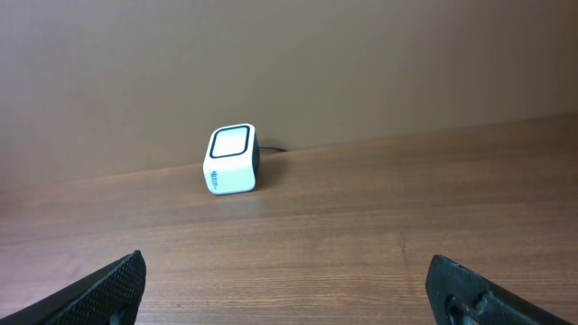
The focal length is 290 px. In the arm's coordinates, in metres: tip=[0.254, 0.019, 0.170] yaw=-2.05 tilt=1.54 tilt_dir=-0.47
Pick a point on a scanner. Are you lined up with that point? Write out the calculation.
Scanner: at (229, 160)
Spot straight below the gripper: below the image
Gap right in the image ≈ -0.124 m
Gap up in the image ≈ 0.380 m
Image right, in the arm's axes = (cos(yaw), sin(yaw)) = (cos(-2.05), sin(-2.05)) = (-0.461, -0.887)
Image up, in the arm's axes = (-sin(yaw), cos(yaw)) = (0.887, -0.461)
Move = gap right * image right + gap up * image up = -0.124 * (-0.461, -0.887) + 0.380 * (0.887, -0.461) = (0.394, -0.065) m
Target = tip + move = (0.254, 0.019) + (0.394, -0.065) = (0.648, -0.046) m
Distance to move = sqrt(0.394^2 + (-0.065)^2) = 0.399 m
Lined up (within 0.02 m)? 0.399 >= 0.02, so no
